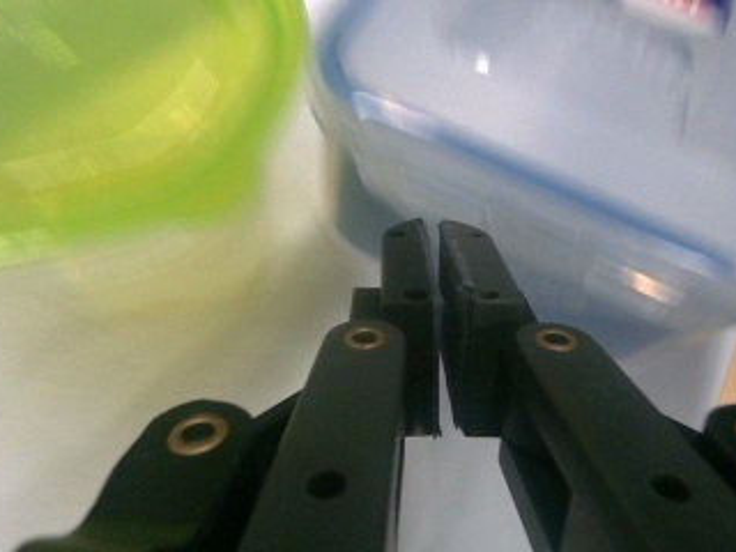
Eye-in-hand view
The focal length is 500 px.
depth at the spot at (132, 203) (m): 0.155
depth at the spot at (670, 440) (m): 0.053
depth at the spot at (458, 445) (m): 0.135
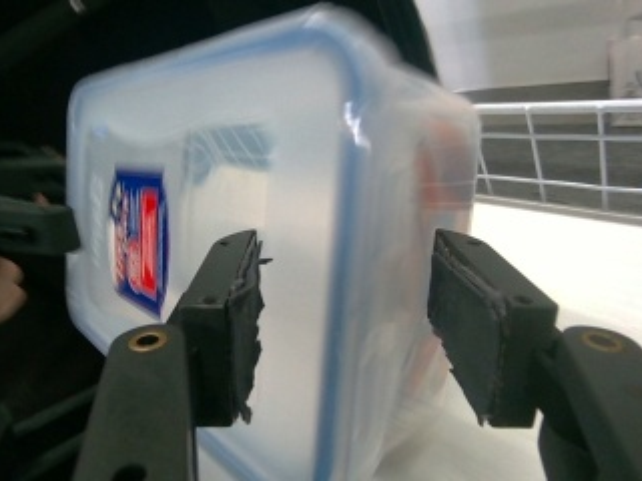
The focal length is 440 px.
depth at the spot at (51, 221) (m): 0.199
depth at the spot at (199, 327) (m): 0.070
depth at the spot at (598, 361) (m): 0.063
